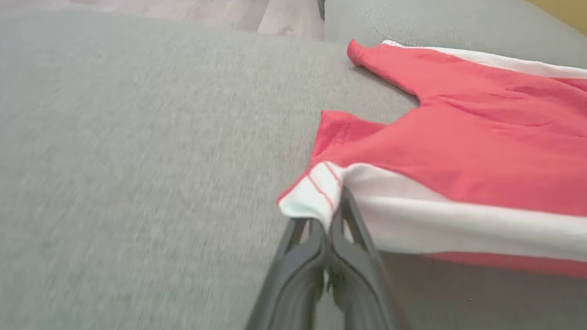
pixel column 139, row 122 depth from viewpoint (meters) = 0.222
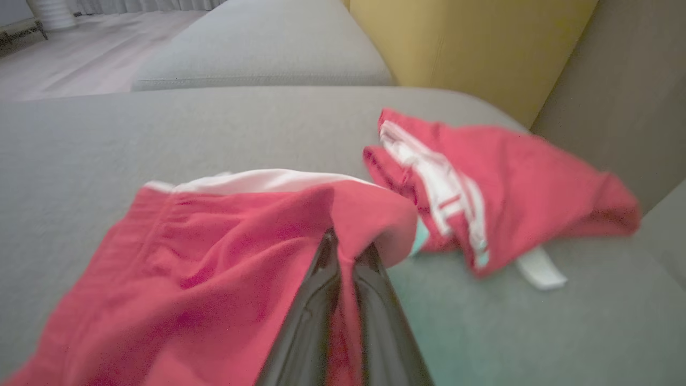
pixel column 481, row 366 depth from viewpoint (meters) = 0.135
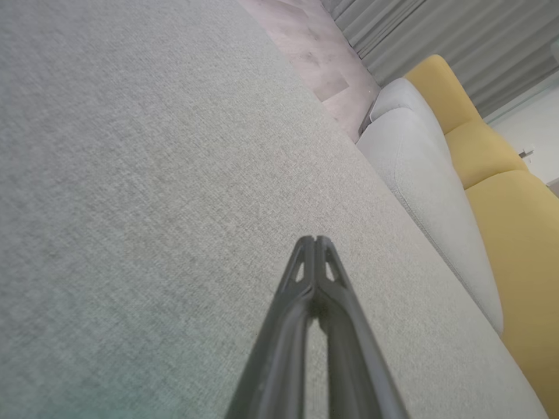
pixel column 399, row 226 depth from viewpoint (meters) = 0.330
